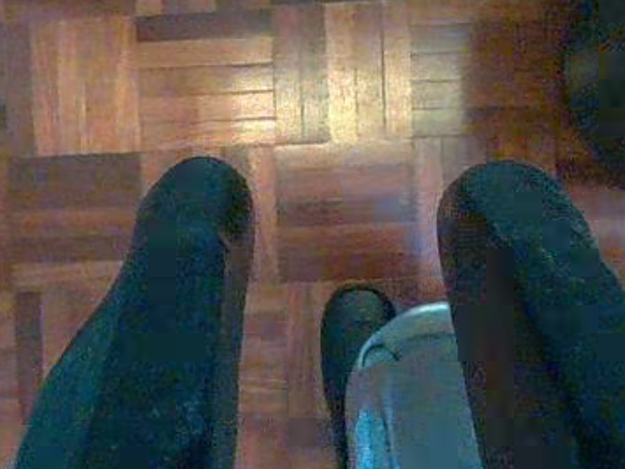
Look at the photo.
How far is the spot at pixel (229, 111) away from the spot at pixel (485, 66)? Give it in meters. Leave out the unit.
0.223
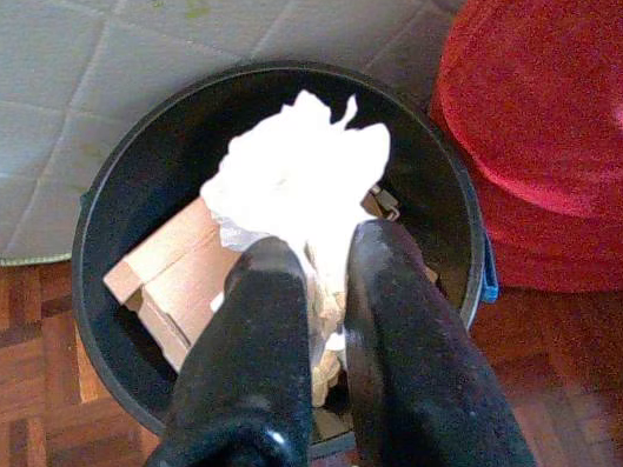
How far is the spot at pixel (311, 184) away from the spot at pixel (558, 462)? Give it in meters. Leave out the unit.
0.561
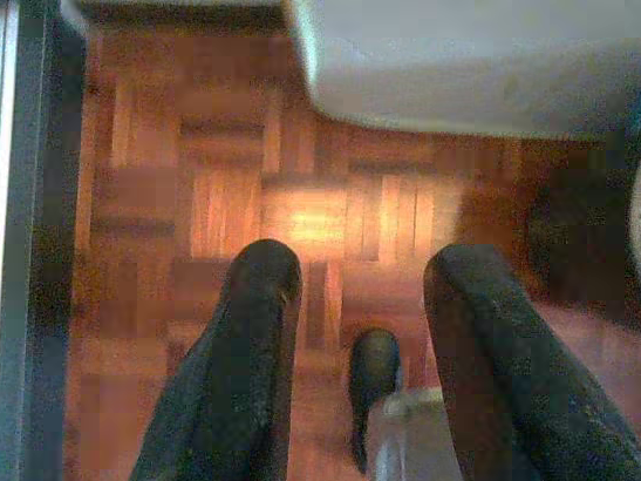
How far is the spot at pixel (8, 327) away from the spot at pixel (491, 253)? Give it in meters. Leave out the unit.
0.612
